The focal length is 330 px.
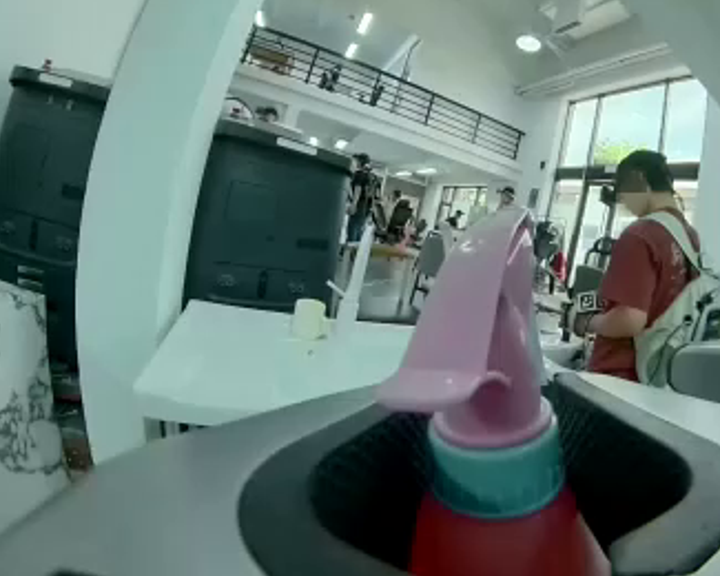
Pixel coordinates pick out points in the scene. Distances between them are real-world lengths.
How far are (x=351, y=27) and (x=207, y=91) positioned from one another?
255.67 inches

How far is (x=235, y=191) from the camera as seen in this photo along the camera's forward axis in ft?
3.53

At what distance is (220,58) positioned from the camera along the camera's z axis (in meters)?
0.73

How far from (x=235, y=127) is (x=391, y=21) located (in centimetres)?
626.4

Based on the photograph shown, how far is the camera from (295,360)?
889 mm

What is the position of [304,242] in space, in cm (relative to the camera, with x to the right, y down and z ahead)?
(-19.6, -15.5, 122.2)

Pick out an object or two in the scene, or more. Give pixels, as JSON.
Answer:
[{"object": "spray bottle", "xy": [499, 548]}]

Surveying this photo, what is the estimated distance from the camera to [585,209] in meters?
5.21

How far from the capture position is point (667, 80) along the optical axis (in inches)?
130.10

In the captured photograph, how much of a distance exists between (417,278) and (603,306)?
157.8 cm

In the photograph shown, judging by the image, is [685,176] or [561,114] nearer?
[685,176]

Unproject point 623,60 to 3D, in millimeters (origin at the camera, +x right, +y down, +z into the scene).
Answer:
(4303, -3931, 3657)

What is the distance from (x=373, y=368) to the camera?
912 mm

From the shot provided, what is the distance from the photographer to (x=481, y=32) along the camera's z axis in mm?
5459

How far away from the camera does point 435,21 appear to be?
5.30 m

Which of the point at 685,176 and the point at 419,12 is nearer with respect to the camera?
the point at 685,176

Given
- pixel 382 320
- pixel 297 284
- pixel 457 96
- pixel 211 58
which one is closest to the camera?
pixel 211 58

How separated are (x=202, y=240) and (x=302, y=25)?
21.170 ft
